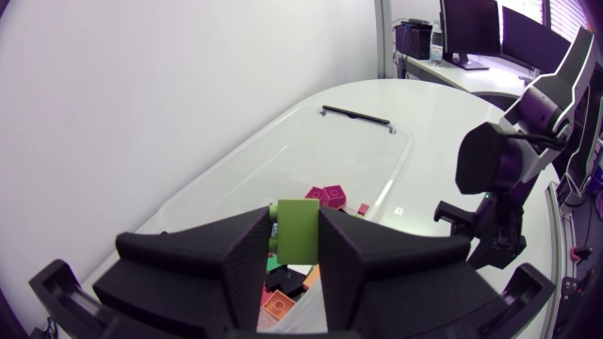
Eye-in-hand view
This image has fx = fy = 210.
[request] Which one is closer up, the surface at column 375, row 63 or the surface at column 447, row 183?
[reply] The surface at column 447, row 183.
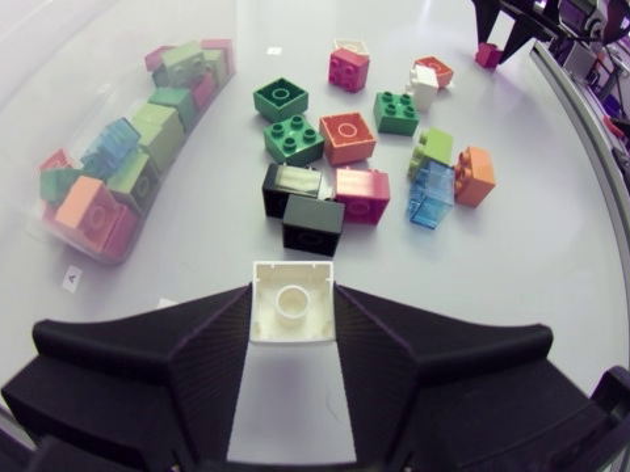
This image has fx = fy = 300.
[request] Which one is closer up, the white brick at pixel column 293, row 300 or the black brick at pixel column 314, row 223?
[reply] The white brick.
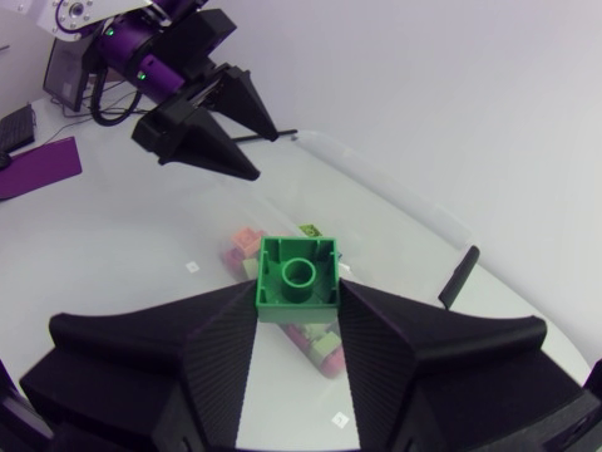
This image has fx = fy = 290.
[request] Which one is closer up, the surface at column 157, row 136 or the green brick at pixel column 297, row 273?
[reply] The green brick at pixel column 297, row 273.
